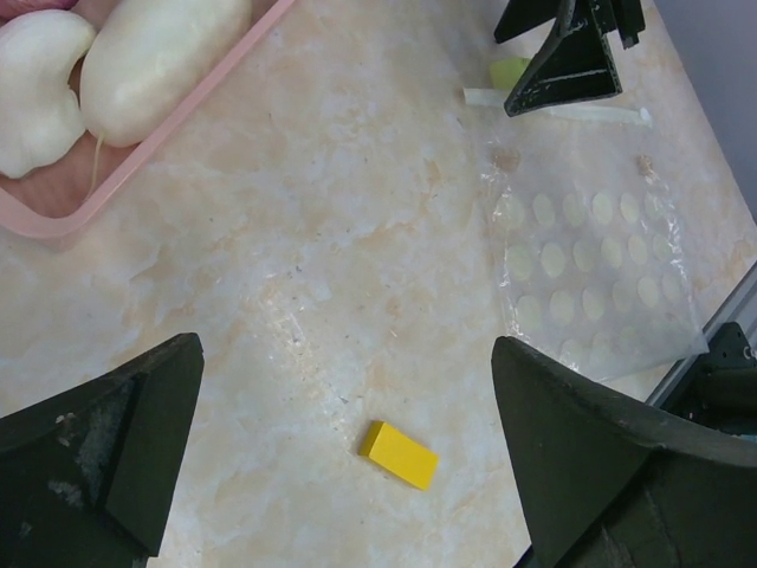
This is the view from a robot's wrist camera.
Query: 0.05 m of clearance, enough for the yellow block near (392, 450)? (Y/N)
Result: Y
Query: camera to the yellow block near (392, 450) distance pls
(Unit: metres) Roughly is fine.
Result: Close to 0.32 m.
